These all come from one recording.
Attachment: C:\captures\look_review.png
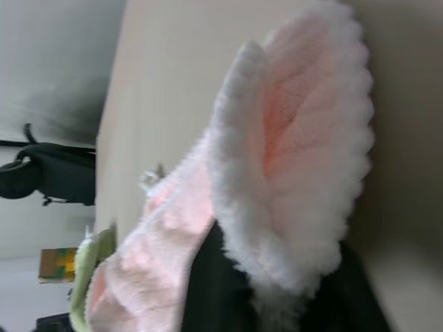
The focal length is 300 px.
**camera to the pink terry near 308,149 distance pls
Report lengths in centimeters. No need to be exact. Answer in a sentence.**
It's about 8 centimetres away.

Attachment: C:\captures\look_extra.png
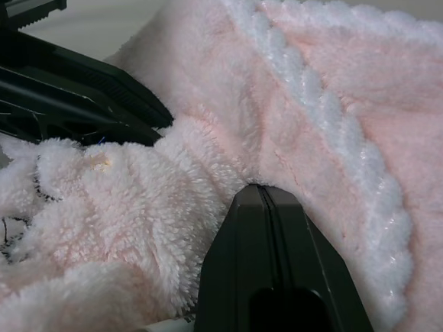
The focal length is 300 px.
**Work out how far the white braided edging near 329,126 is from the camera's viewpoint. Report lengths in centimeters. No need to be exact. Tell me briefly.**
About 8 centimetres.

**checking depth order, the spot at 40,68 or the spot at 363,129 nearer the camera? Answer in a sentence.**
The spot at 363,129 is nearer the lens.

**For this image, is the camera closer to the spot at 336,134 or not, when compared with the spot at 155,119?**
yes

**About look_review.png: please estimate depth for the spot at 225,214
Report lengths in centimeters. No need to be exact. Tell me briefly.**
Around 6 centimetres.

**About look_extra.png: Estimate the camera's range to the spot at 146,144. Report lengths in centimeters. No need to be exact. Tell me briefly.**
Roughly 10 centimetres from the viewpoint.

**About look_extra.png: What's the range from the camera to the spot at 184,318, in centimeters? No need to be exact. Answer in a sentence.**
I'd estimate 7 centimetres.

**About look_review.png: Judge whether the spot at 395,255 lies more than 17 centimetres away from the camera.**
no

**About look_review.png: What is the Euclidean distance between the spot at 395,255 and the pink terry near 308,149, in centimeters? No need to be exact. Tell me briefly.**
Estimated: 4 centimetres.

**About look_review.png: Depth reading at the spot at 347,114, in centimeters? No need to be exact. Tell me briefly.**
Depth: 8 centimetres.

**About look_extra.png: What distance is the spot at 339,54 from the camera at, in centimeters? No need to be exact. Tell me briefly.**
Looks like 9 centimetres.

